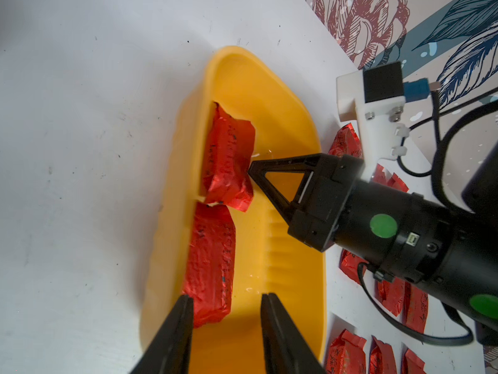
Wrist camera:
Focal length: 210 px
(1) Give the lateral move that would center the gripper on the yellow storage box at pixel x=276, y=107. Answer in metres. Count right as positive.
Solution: +0.051
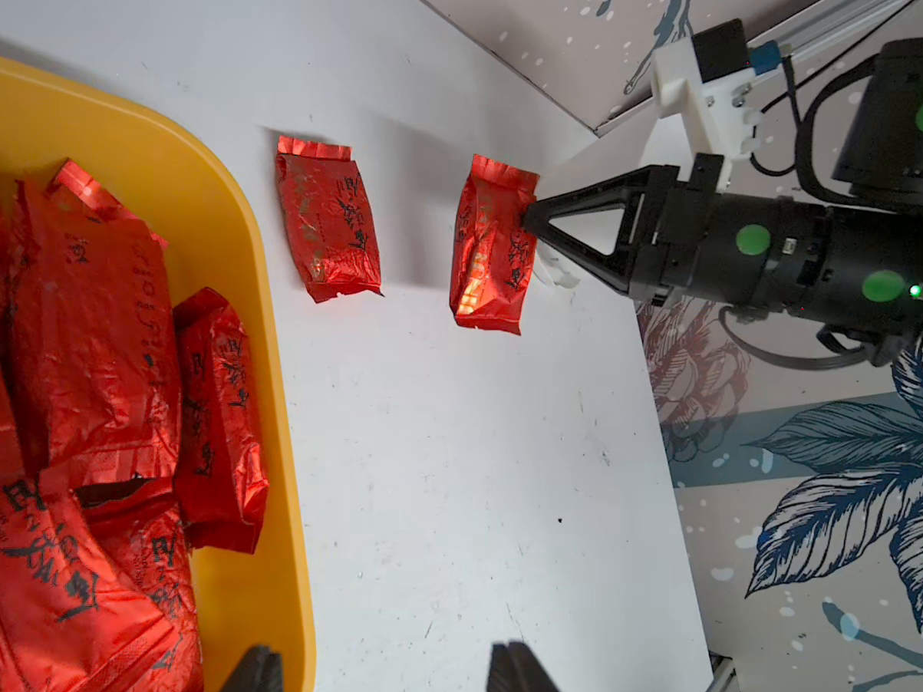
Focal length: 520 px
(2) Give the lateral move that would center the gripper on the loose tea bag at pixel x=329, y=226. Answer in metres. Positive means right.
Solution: -0.037
